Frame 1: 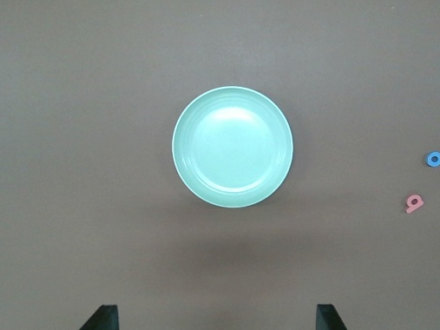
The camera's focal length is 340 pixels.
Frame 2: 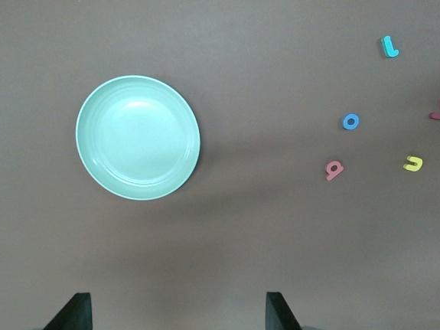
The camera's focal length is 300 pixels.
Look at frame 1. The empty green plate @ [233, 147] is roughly 19.6 centimetres across.
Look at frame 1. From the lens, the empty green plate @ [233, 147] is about 56.6 centimetres away.
